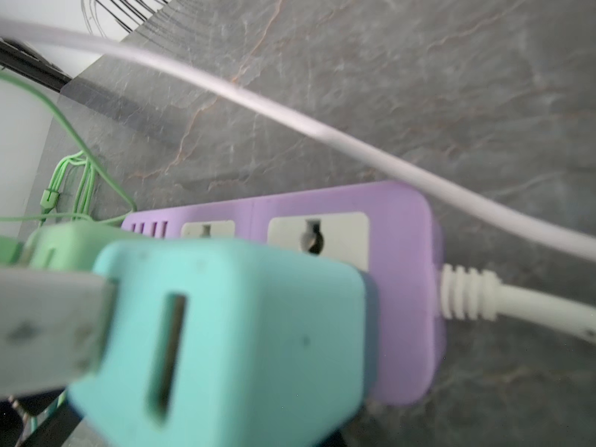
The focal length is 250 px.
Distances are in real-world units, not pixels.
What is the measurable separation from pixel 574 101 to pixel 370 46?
2.92 inches

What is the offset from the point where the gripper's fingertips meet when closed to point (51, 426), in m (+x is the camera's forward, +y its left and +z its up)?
(0.017, 0.109, -0.036)

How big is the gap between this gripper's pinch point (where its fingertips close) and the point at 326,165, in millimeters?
78

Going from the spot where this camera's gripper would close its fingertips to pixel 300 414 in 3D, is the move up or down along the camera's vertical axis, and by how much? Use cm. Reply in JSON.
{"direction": "up", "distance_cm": 1.8}

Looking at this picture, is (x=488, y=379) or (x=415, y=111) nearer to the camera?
(x=488, y=379)

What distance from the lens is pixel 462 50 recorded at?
9.0 cm

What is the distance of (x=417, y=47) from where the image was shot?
3.93 inches

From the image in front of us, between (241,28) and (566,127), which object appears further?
(241,28)

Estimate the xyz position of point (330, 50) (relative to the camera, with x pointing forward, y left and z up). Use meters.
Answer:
(0.124, -0.016, 0.081)

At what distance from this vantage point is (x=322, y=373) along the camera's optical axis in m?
0.048

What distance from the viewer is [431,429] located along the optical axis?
0.247 ft

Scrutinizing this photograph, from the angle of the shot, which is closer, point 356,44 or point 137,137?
point 356,44

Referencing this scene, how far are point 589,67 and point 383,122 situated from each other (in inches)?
2.24

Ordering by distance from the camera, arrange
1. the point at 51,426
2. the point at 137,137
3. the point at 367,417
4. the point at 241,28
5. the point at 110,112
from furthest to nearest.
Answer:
the point at 110,112 > the point at 137,137 > the point at 241,28 > the point at 51,426 > the point at 367,417

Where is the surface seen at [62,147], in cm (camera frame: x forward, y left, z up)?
(38.1, 36.3, 11.0)

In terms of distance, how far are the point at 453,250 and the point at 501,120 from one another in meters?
0.042

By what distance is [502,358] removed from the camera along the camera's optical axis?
0.229 ft

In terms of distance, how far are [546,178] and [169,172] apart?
0.205 m

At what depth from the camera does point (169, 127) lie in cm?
20.1

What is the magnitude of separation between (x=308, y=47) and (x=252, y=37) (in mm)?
52

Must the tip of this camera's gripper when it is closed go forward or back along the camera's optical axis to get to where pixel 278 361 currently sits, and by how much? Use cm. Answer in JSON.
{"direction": "back", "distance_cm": 5.4}

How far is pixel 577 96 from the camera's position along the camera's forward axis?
71 millimetres

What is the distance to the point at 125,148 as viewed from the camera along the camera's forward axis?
0.791 feet

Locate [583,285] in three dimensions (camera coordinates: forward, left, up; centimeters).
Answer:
(6.4, -7.3, -1.5)

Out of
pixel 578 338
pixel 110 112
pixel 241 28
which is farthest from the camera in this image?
pixel 110 112

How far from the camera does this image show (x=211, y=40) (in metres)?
0.190
